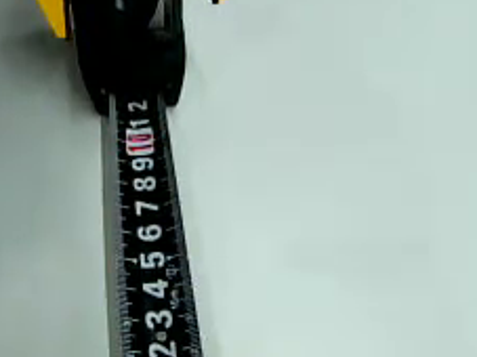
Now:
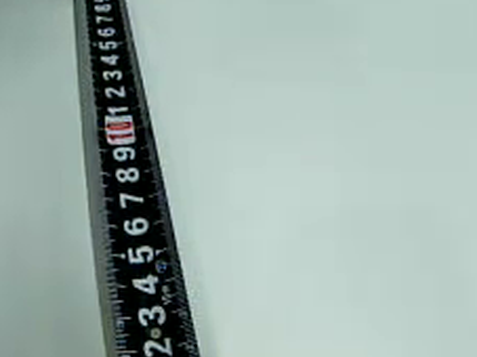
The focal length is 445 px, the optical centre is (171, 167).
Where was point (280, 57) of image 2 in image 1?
[367, 290]
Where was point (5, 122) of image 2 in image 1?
[7, 354]
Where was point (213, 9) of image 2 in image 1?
[286, 202]
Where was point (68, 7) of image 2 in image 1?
[92, 171]
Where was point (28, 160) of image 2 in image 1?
out of view
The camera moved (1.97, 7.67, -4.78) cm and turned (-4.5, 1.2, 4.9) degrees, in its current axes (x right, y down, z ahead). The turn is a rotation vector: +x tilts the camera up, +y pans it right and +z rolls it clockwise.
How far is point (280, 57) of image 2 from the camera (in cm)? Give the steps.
Same point in image 1: (367, 290)
Lens distortion: too large to triangulate
Depth by eye ≈ 19.5 cm
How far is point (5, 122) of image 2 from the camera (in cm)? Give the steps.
Same point in image 1: (7, 354)
Lens distortion: too large to triangulate
Depth by eye ≈ 18.5 cm
